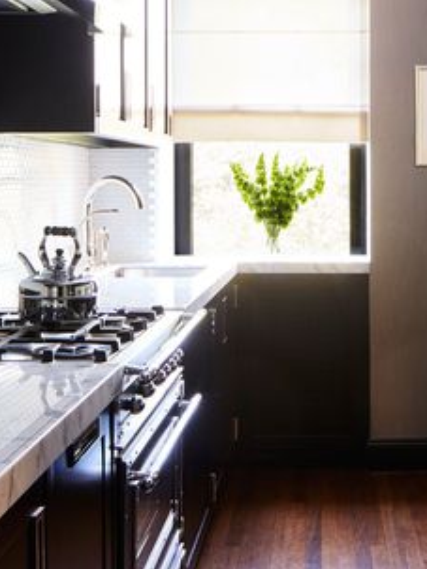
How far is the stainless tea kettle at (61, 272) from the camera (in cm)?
230.3
